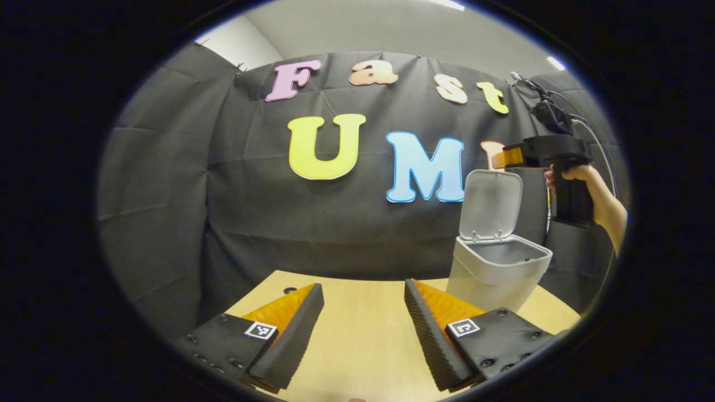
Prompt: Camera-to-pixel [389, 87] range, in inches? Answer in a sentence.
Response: Seen from the camera, pixel [389, 87] lies at a depth of 26.7 inches.

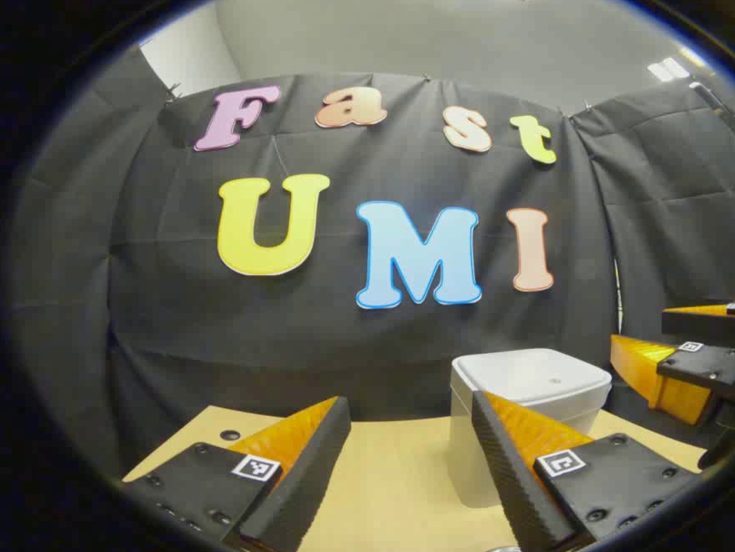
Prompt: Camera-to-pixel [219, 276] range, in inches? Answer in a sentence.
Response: Seen from the camera, pixel [219, 276] lies at a depth of 28.9 inches.

